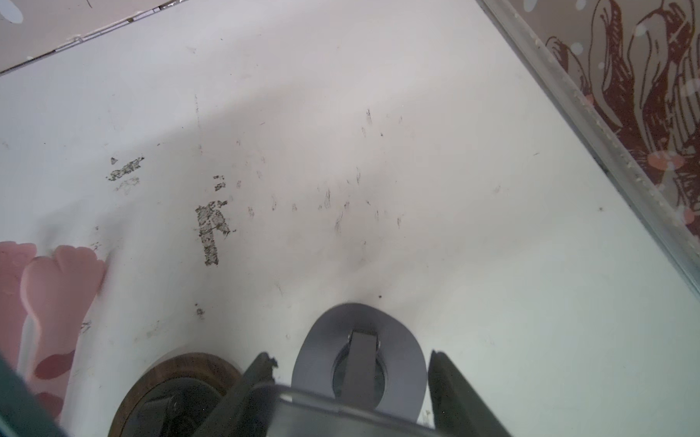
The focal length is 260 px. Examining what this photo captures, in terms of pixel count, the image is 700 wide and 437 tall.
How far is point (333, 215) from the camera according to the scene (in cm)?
19.4

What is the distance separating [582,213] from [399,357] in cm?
16.1

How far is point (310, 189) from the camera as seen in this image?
0.657 ft

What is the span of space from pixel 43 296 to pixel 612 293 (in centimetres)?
35.4

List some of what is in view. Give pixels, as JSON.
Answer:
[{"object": "grey phone", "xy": [345, 414]}, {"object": "lavender phone stand", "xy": [361, 362]}]

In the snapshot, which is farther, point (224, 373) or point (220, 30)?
point (220, 30)

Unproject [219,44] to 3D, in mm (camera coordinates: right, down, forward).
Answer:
(-119, -150, 240)

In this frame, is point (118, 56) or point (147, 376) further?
point (118, 56)

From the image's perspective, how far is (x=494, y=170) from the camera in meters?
0.195

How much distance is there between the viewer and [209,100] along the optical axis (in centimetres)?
22.5

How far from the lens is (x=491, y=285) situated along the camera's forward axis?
0.176m

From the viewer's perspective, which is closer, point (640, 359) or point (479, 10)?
point (640, 359)

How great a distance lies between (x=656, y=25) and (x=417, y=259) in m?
0.240

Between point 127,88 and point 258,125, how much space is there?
12.8 centimetres

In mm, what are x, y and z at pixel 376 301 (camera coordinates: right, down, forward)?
(18, 53, 178)

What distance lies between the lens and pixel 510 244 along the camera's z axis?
0.181m

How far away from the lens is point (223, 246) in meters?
0.193

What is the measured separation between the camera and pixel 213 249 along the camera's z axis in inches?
7.60
